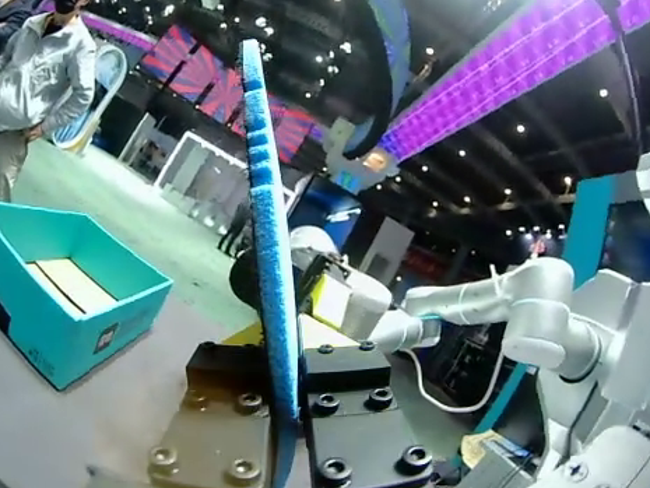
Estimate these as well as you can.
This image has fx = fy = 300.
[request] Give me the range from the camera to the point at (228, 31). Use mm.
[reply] approximately 5301 mm
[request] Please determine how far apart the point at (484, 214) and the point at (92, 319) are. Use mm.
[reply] approximately 8098 mm
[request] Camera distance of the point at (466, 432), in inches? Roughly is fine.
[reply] approximately 108 in
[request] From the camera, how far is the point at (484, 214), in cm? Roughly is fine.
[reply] approximately 697 cm
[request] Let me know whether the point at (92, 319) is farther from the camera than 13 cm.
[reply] yes
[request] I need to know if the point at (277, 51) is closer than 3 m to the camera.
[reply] no
